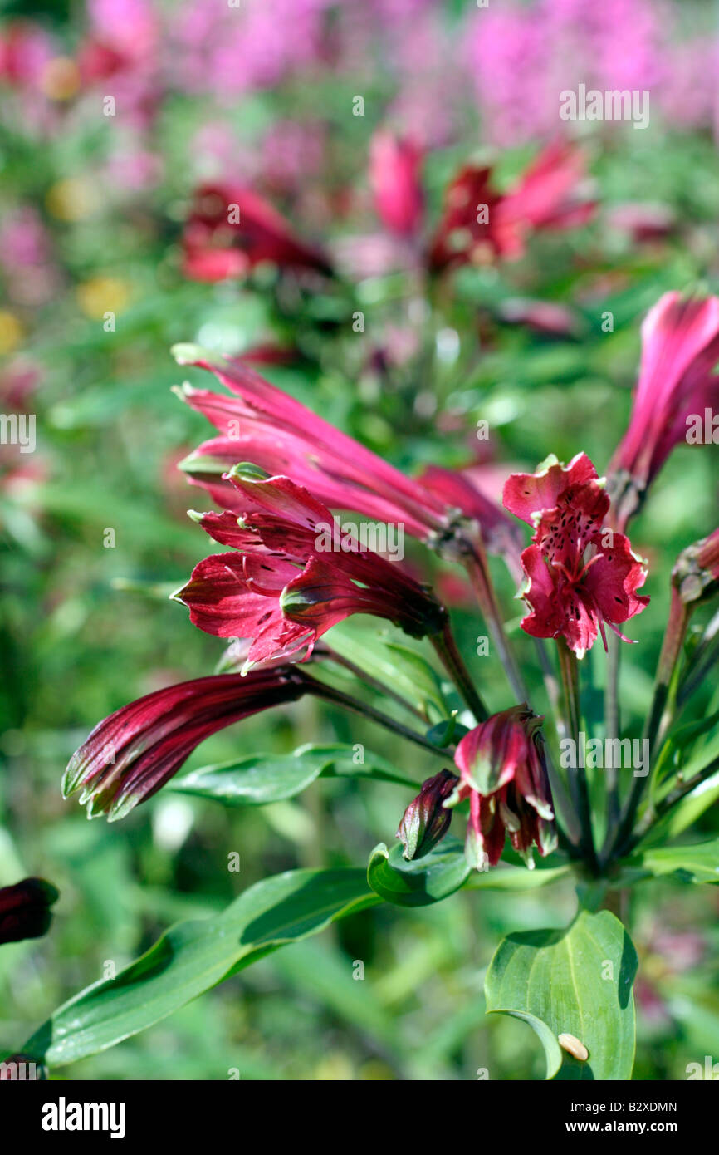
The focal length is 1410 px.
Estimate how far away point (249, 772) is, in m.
0.254
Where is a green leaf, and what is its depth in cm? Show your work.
Position in the image: (200, 960)
Edges: (23, 1050), (359, 870)
Size in pixels = √((359 - 23)² + (1050 - 870)²) = 381 px
Physical size ≈ 6.4 cm
Distance = focal length · physical size / size in pixels = 1410 · 6.4 / 381 = 23.7 cm
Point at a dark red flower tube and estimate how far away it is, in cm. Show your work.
Position in the image: (295, 574)
Edges: (204, 558), (444, 613)
Size in pixels = √((444 - 204)² + (613 - 558)²) = 246 px
Physical size ≈ 3.8 cm
Distance = focal length · physical size / size in pixels = 1410 · 3.8 / 246 = 21.8 cm
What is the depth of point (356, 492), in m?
0.247
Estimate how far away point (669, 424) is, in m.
0.260
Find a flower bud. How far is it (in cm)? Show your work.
Position in the image: (427, 816)
Edges: (408, 859), (447, 770)
Size in pixels = √((447 - 408)² + (859 - 770)²) = 97 px
Physical size ≈ 1.5 cm
Distance = focal length · physical size / size in pixels = 1410 · 1.5 / 97 = 21.8 cm
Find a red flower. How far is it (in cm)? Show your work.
Position in the image: (295, 449)
Edges: (180, 391), (446, 526)
Size in pixels = √((446 - 180)² + (526 - 391)²) = 298 px
Physical size ≈ 5.1 cm
Distance = focal length · physical size / size in pixels = 1410 · 5.1 / 298 = 24.1 cm
